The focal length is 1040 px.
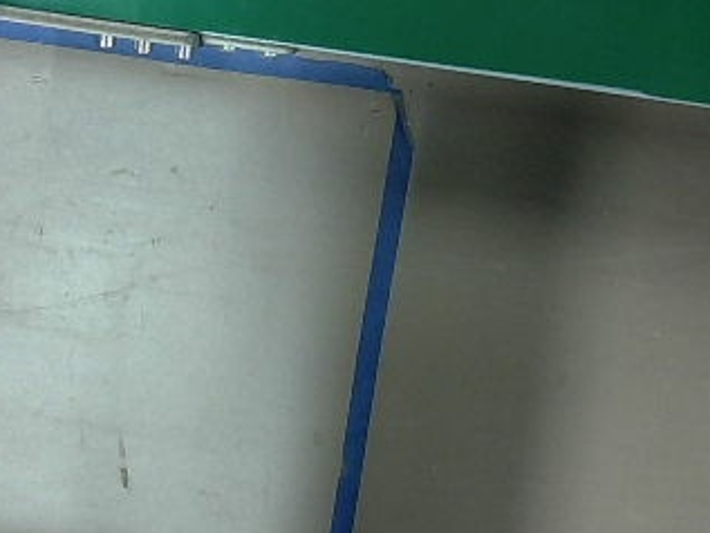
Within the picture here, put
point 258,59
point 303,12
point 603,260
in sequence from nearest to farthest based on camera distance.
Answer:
point 303,12
point 258,59
point 603,260

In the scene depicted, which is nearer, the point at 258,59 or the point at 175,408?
the point at 258,59

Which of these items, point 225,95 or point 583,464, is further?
point 583,464

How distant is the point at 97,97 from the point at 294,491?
19.9cm

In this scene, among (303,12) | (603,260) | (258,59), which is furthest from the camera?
(603,260)

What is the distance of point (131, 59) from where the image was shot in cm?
43.5

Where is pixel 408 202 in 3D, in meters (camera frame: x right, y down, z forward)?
(0.023, -0.028, 0.455)

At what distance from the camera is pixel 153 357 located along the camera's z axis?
0.47 meters

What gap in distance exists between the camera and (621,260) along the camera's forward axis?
0.47 meters

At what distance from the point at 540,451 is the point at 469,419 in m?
0.04

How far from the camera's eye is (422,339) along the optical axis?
469 millimetres

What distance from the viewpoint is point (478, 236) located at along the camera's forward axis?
1.509 feet

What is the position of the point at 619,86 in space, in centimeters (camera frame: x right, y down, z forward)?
(9.4, -6.5, 37.4)

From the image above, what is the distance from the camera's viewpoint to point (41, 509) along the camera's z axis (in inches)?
18.81

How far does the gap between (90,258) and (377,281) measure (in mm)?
127

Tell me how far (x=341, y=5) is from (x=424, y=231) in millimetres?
127

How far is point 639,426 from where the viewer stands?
0.48 m

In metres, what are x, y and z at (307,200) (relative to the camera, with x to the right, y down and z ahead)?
(-0.021, -0.029, 0.453)

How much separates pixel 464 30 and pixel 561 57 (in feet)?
0.12

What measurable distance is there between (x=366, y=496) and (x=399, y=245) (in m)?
0.12

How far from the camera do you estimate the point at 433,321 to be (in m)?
0.47

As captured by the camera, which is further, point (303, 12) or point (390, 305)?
point (390, 305)

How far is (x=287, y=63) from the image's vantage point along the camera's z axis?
0.44 meters
